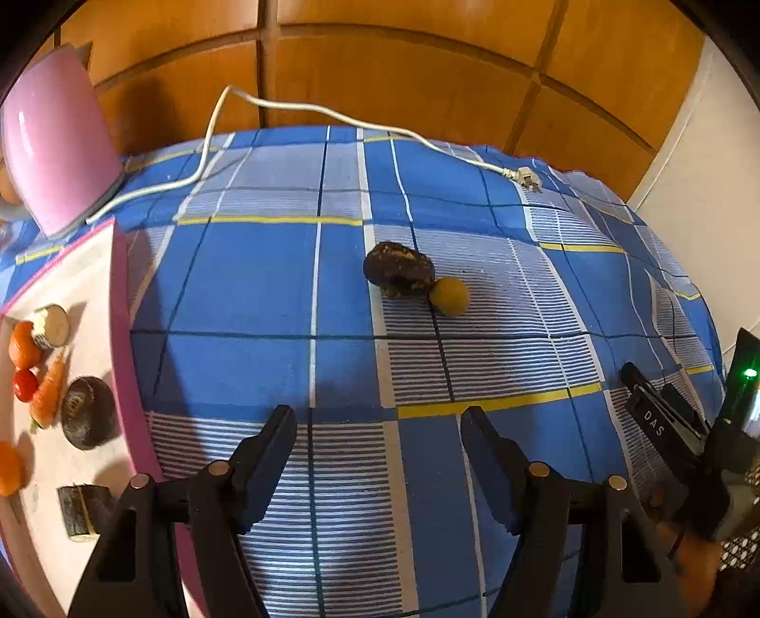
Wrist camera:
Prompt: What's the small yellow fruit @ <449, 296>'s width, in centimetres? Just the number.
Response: 2.7

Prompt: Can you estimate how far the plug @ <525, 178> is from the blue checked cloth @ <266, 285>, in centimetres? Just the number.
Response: 32.9

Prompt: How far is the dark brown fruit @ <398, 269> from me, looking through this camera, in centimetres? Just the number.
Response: 17.1

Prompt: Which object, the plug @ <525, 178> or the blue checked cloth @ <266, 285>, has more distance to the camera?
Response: plug

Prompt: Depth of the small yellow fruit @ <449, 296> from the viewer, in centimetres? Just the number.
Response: 17.7

